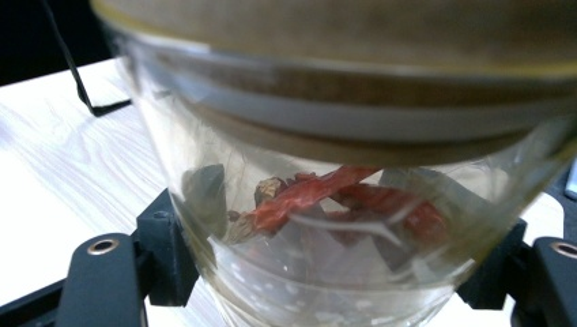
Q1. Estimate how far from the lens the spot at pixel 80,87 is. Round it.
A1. 42 cm

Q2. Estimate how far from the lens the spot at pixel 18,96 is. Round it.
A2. 49 cm

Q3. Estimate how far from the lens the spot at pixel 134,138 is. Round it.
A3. 42 cm

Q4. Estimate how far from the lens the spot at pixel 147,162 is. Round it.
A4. 38 cm

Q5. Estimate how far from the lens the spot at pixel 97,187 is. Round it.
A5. 35 cm

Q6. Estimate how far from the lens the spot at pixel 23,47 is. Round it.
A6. 103 cm

